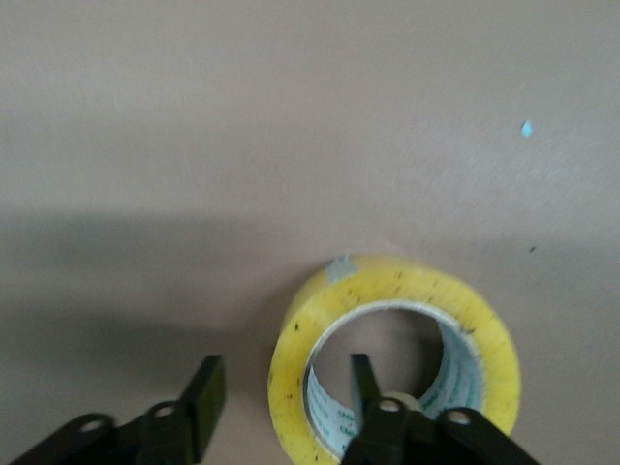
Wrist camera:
Input: Guess how far the tape near 407,290 is from the lens. Give it in millimeters.
Output: 156
Input: Depth reading at point 25,169? Give it in millimeters.
Output: 206
Input: From the camera, how far is point 521,188? Give it in millimeters.
Output: 204
Input: What is the distance between the camera and point 342,404? Give it in millimeters.
Output: 209
